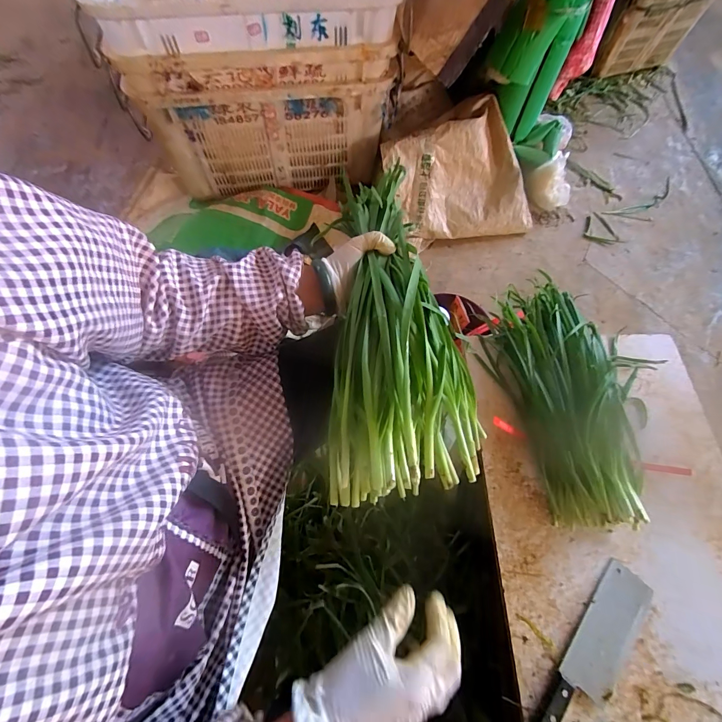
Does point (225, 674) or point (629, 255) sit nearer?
point (225, 674)

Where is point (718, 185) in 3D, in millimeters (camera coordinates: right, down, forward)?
(1413, -693, 1441)

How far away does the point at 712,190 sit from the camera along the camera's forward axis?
142.7 cm

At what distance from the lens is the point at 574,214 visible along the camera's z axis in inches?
51.33

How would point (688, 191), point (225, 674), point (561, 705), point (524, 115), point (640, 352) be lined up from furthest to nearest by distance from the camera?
point (688, 191)
point (524, 115)
point (640, 352)
point (561, 705)
point (225, 674)

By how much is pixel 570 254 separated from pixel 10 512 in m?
1.435

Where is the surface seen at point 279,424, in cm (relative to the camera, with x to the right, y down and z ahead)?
(-10.1, 7.8, 45.2)

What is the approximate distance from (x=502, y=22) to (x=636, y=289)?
887 millimetres

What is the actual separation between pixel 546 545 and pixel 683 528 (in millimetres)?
216

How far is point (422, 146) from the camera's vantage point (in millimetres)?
1060

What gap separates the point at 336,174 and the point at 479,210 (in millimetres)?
477

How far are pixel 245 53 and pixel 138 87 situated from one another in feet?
0.856

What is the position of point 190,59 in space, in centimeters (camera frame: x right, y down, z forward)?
(-37.4, -66.1, 79.7)

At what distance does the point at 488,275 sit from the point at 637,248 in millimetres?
574

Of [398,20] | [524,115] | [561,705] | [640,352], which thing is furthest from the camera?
[524,115]

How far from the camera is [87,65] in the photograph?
1434 mm

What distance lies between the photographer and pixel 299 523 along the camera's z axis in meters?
0.743

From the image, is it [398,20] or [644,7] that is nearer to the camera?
[398,20]

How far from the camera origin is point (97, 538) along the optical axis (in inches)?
7.77

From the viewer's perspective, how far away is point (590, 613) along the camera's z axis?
1.658ft

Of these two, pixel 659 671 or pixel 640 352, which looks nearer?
pixel 659 671

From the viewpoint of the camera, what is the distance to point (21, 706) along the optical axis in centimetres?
17.6

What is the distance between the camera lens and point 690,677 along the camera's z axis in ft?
1.567
